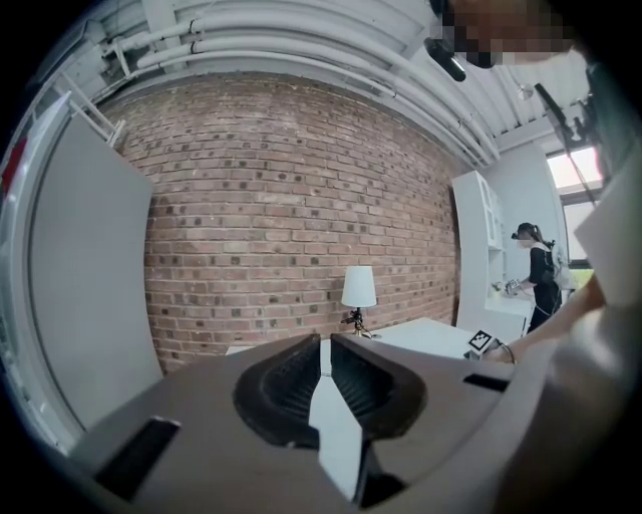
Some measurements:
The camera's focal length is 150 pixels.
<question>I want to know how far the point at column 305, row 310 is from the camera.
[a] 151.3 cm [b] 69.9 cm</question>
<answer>[b] 69.9 cm</answer>
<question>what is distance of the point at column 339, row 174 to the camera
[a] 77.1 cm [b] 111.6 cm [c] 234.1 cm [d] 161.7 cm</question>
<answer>[a] 77.1 cm</answer>
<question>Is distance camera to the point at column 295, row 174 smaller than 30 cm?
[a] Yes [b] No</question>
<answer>[b] No</answer>
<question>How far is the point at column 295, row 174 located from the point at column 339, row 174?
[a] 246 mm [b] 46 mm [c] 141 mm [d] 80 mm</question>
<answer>[a] 246 mm</answer>
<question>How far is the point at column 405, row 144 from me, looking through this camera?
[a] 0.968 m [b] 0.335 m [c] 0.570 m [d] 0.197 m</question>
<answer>[a] 0.968 m</answer>
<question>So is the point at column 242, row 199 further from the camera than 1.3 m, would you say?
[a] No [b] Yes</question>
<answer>[a] No</answer>
